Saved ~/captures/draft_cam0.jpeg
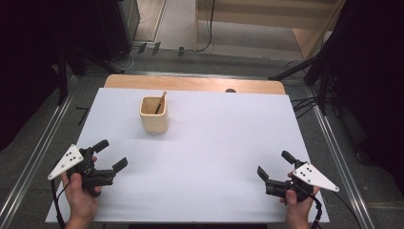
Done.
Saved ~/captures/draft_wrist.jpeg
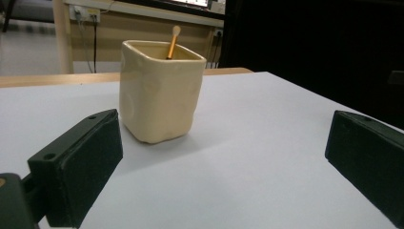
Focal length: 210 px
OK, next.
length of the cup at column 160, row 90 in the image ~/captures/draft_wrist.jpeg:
14 cm.
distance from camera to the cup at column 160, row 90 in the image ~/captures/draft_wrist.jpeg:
22 cm.
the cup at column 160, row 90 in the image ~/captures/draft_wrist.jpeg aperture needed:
10 cm.
